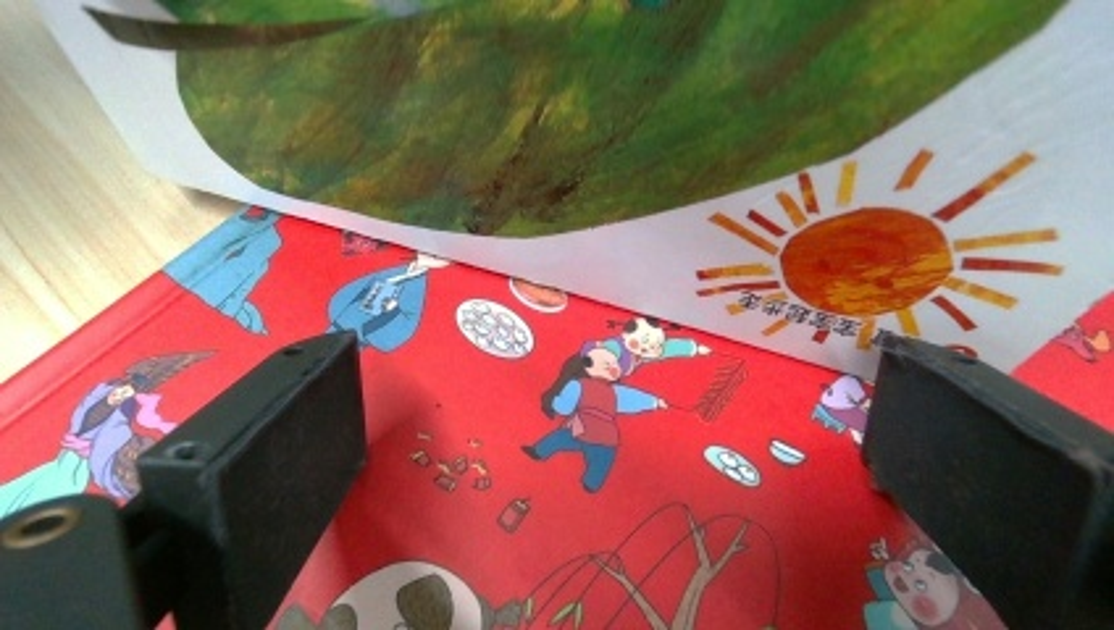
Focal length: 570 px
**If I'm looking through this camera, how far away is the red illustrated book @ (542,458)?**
Approximately 3.8 inches.

